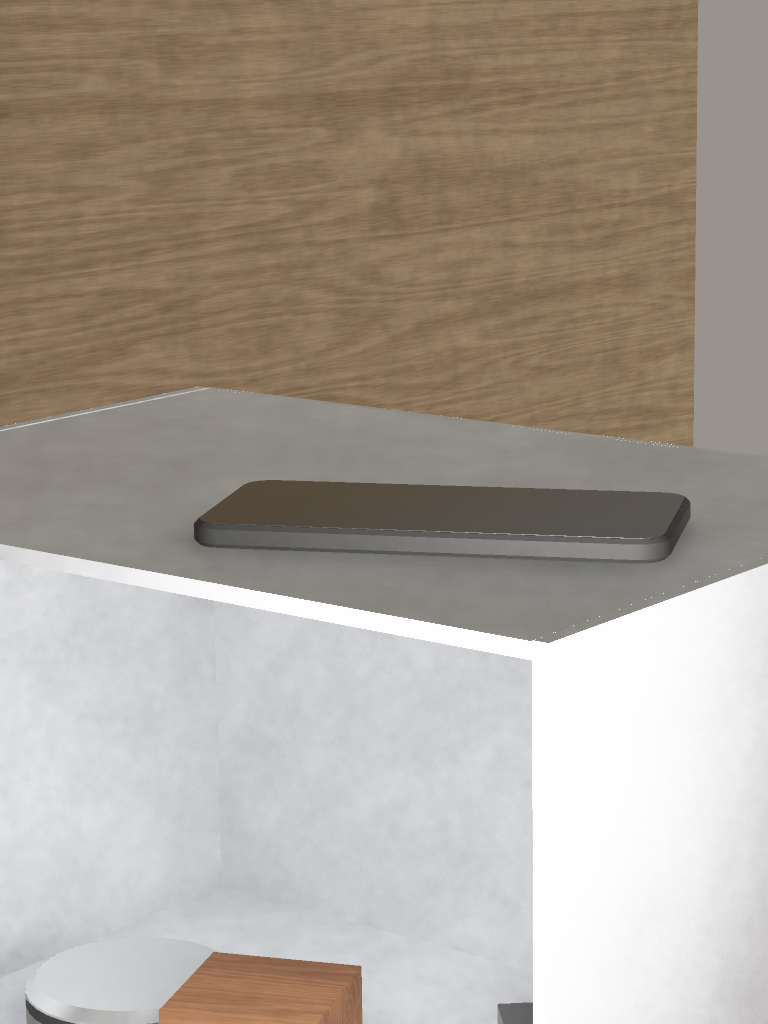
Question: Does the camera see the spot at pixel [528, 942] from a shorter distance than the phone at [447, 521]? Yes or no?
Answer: No

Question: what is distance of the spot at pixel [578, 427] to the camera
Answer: About 239.8 inches

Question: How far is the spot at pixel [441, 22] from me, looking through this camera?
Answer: About 219.8 inches

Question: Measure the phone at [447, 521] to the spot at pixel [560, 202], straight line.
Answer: About 201.1 inches

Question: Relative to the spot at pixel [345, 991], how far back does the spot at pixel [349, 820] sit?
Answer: About 8.5 inches

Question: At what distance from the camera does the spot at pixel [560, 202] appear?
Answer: About 233.8 inches

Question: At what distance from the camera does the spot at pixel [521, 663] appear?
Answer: About 44.3 inches

